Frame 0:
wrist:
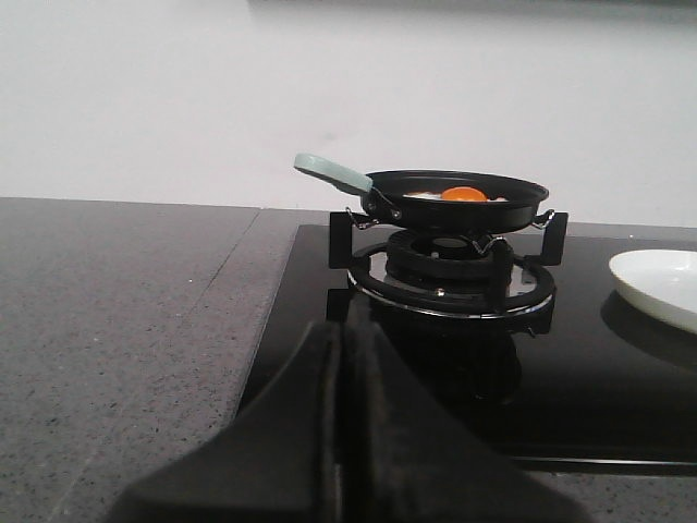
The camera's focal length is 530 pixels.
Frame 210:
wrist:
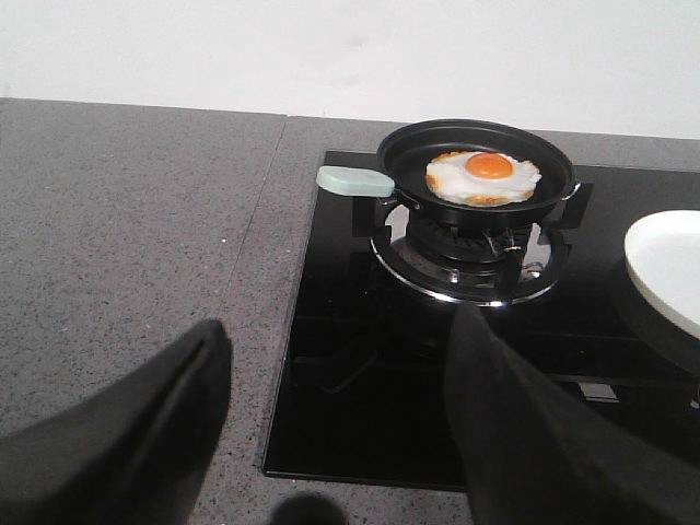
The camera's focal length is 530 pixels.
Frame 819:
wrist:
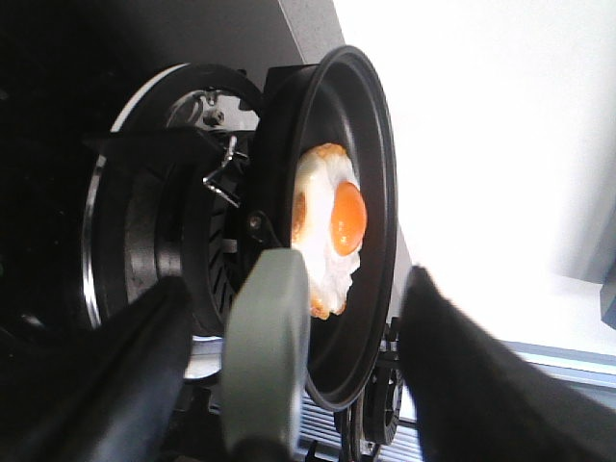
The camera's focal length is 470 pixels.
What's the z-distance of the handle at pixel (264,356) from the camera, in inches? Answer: about 3.4 inches
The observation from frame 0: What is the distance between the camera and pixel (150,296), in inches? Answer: about 16.9 inches
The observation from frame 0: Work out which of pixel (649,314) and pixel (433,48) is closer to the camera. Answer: pixel (649,314)
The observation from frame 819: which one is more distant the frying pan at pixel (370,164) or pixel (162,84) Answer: the frying pan at pixel (370,164)
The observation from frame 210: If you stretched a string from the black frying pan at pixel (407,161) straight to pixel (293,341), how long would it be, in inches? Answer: about 7.8 inches
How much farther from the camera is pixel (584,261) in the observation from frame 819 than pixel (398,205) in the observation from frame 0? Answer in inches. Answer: 12.6 inches
